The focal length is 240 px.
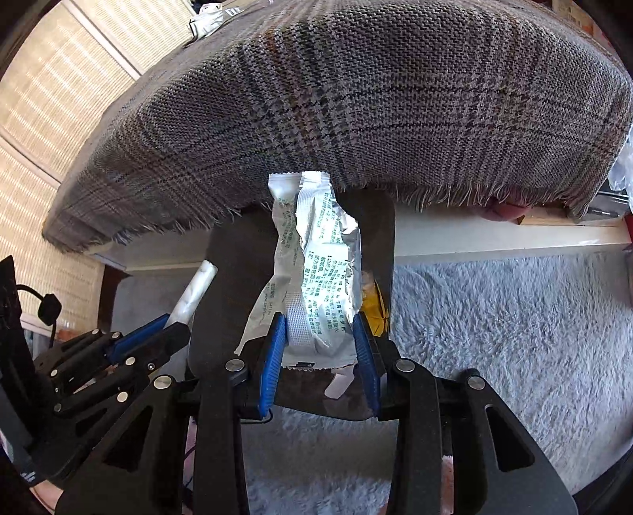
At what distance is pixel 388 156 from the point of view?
150 millimetres

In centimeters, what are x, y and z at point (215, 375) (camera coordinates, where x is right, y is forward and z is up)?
(-3.5, 7.2, -3.9)

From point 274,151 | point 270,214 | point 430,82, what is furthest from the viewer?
point 270,214

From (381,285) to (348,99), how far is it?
130mm

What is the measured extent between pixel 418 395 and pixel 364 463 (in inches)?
15.38

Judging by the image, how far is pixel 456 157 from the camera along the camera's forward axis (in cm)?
13.7

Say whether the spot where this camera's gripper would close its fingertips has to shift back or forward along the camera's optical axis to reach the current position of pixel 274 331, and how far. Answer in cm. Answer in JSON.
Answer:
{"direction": "back", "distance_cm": 2.6}

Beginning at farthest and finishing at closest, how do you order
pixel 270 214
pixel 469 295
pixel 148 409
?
pixel 469 295 → pixel 270 214 → pixel 148 409

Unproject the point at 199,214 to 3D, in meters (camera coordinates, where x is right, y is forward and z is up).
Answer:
(-0.123, 0.234, 0.048)

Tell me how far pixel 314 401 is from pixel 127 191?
0.856 feet

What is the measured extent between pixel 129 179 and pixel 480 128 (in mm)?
282

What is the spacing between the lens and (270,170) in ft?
0.568

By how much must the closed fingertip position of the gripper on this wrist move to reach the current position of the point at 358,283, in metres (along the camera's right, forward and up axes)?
(0.022, 0.005, 0.024)

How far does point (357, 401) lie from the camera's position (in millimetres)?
155

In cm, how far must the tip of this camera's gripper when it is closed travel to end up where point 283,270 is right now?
4.4

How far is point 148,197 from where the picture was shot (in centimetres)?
20.0

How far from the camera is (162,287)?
56.9 centimetres

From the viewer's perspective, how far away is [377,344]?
0.094 m

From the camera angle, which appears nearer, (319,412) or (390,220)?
(319,412)

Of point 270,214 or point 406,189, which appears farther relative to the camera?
point 270,214

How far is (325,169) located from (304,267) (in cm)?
8.7

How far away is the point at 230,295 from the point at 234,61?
19.4 cm

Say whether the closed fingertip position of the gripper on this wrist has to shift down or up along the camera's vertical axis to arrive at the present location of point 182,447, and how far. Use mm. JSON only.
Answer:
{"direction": "down", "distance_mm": 24}

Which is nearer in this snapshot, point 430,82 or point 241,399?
point 241,399

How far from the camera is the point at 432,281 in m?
0.378

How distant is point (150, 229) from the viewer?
0.883 feet

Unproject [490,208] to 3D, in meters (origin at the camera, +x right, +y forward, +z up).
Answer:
(0.241, 0.269, 0.072)
